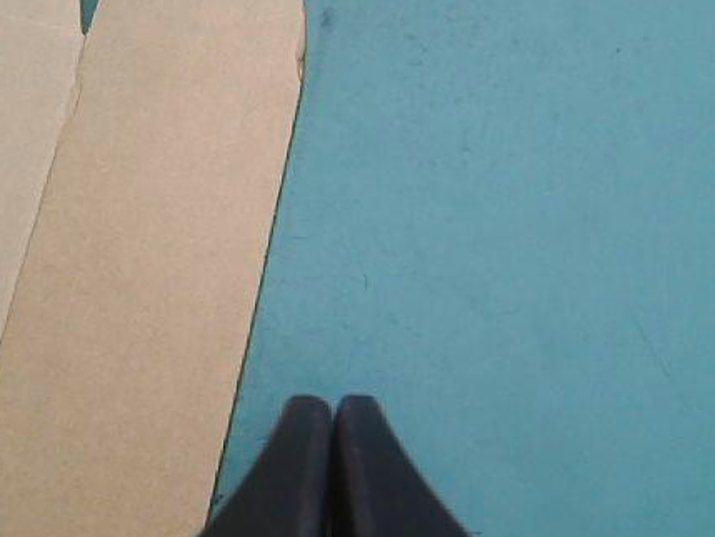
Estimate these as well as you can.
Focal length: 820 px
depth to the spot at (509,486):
335 mm
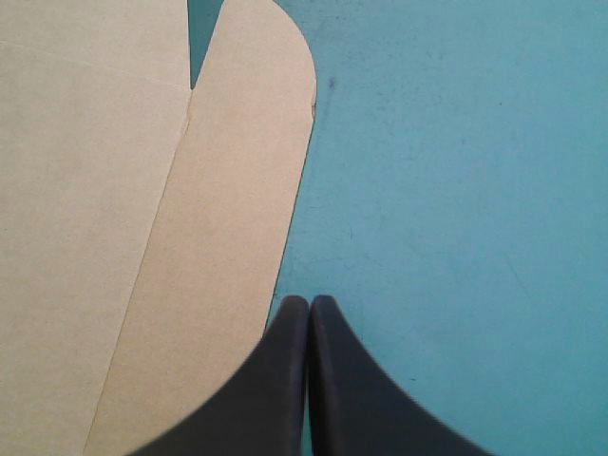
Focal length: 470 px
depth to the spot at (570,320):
330 mm
